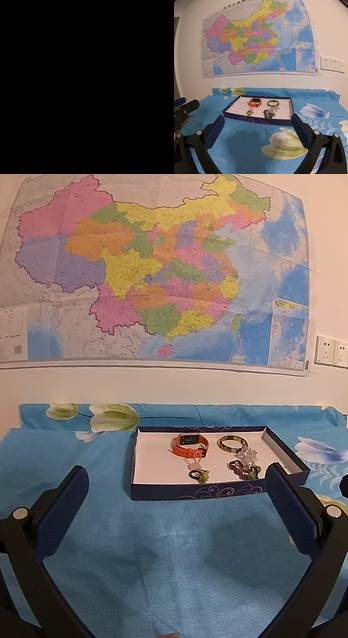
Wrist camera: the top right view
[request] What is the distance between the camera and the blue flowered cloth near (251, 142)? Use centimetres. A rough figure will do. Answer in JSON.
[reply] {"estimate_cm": 21}
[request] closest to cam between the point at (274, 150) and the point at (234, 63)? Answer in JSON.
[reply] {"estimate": "point at (274, 150)"}
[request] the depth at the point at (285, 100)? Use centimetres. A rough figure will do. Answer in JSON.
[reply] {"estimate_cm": 43}
